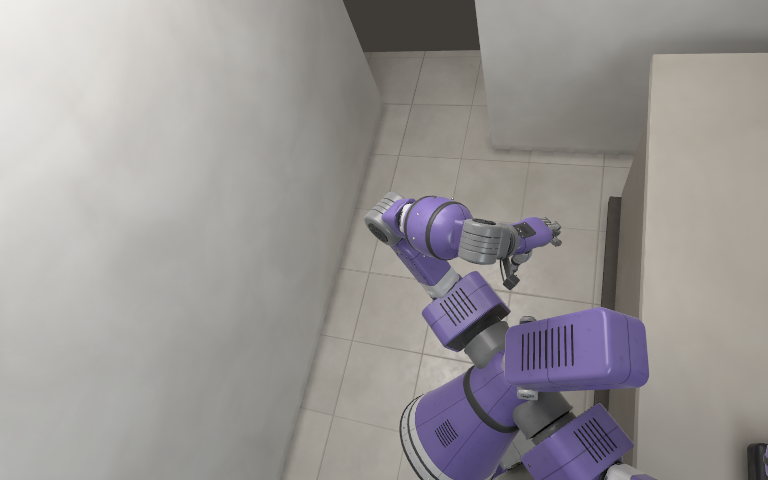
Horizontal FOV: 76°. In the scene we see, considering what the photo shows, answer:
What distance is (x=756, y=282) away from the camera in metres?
1.25

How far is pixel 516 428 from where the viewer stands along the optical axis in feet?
3.64

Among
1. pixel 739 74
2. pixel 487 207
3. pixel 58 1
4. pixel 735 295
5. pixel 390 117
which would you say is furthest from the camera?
pixel 390 117

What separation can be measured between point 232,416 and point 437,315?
3.433ft

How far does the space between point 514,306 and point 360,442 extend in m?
0.91

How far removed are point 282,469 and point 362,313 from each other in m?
0.78

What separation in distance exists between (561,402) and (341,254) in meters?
1.66

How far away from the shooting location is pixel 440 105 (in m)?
2.81

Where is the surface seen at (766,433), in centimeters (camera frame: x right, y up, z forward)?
(87.1, -44.1, 112.4)

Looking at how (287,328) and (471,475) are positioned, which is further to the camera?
(287,328)

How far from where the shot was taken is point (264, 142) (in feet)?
5.91

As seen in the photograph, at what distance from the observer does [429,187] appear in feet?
8.56

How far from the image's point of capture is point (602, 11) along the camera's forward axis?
5.574 feet

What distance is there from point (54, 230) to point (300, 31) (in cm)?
124.9

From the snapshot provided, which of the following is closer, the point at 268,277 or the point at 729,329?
the point at 729,329

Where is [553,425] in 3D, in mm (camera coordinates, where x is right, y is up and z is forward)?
(349, -382, 1017)

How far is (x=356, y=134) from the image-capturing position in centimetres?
258.3

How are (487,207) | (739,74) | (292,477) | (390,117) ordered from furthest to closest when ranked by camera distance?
(390,117) > (487,207) > (292,477) > (739,74)

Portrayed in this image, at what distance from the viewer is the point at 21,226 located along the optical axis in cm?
101.4

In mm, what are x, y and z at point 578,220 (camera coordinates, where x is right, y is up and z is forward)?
(917, 92, 2324)

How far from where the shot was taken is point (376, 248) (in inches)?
100.06

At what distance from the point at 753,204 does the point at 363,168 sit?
1806 millimetres

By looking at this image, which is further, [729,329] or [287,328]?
[287,328]
